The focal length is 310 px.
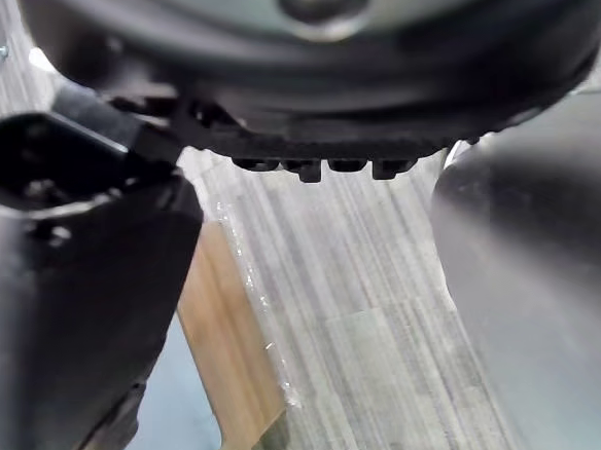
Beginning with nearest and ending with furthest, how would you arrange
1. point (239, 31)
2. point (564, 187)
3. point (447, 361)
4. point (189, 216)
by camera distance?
point (239, 31), point (189, 216), point (564, 187), point (447, 361)

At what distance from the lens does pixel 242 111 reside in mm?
52

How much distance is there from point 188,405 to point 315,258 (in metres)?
0.42

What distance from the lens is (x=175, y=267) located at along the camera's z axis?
0.07m

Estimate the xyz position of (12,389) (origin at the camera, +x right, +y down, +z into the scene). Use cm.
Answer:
(-4.2, 2.4, 4.3)

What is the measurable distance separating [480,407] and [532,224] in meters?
0.67

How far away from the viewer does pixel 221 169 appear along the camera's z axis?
2.819ft

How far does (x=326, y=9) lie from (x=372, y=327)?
74.8 cm

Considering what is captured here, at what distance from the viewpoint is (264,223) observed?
0.82 metres

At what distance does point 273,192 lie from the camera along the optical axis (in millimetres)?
791

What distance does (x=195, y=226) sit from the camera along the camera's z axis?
6.8 centimetres

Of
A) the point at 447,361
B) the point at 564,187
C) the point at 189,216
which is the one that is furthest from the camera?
the point at 447,361

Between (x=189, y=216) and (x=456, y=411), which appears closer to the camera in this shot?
(x=189, y=216)

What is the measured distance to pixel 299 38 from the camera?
42 mm

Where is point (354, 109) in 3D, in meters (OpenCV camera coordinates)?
(0.009, -0.018, 0.051)

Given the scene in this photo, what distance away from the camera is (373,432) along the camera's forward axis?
0.77 meters

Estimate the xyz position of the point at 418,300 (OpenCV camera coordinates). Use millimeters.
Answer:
(250, 162, 660)

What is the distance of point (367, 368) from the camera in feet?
2.44

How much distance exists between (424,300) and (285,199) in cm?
39.1

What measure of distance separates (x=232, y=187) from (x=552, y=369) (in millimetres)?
788

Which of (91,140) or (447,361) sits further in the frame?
(447,361)

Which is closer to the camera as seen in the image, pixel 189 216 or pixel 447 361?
pixel 189 216

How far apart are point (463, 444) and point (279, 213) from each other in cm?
66.0
